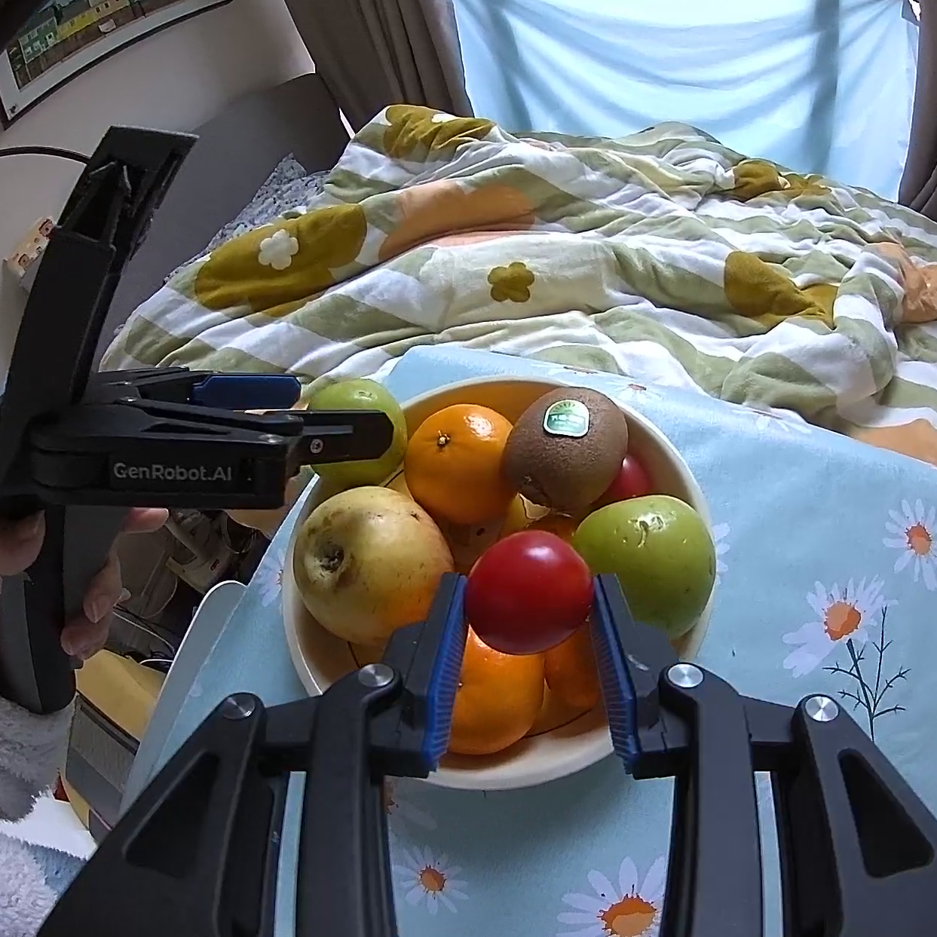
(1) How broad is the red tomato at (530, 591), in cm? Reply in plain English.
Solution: The span of the red tomato at (530, 591) from edge to edge is 3.3 centimeters.
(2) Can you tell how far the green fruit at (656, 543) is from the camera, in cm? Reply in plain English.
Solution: The green fruit at (656, 543) appears at a camera distance of 14.7 centimeters.
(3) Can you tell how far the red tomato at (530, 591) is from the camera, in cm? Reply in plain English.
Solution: The distance between the lens and the red tomato at (530, 591) is 10.8 centimeters.
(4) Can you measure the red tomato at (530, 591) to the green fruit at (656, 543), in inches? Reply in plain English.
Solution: Taking depth into account, the red tomato at (530, 591) and the green fruit at (656, 543) are 2.3 inches apart.
